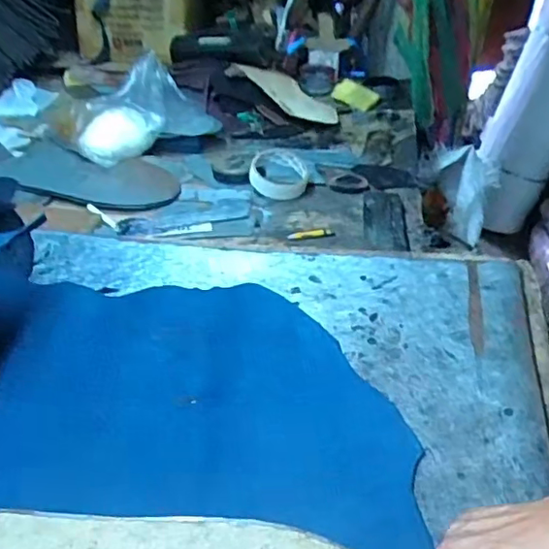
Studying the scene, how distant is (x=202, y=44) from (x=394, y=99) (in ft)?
1.304

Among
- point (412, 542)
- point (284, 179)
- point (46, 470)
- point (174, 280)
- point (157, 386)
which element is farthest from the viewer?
point (284, 179)

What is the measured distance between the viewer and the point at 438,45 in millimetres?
1181

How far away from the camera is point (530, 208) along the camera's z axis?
2229 mm

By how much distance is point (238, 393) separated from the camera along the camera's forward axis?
1.696 ft

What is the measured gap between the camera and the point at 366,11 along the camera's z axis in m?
1.264

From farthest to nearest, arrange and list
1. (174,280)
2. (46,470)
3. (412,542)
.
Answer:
1. (174,280)
2. (46,470)
3. (412,542)

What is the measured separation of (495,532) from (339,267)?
0.380 meters

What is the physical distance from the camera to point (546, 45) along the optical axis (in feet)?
6.428

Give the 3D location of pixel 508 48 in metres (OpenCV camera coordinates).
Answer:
(1.006, -0.968, 2.512)

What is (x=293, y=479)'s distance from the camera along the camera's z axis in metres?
0.452

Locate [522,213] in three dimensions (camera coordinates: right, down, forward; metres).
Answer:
(0.949, -0.232, 2.237)

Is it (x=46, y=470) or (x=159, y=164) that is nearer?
(x=46, y=470)

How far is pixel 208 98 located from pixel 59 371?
0.687 m

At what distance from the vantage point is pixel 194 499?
435mm

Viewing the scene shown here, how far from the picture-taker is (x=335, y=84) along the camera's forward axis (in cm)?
119.7

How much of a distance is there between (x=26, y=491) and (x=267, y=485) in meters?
0.184

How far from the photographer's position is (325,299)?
2.037 feet

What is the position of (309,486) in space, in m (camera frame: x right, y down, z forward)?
(0.027, 0.163, 0.448)

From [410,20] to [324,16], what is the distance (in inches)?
7.54

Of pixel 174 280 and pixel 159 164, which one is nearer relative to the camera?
pixel 174 280

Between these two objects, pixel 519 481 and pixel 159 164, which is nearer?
pixel 519 481

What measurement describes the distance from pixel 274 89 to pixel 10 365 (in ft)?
2.532
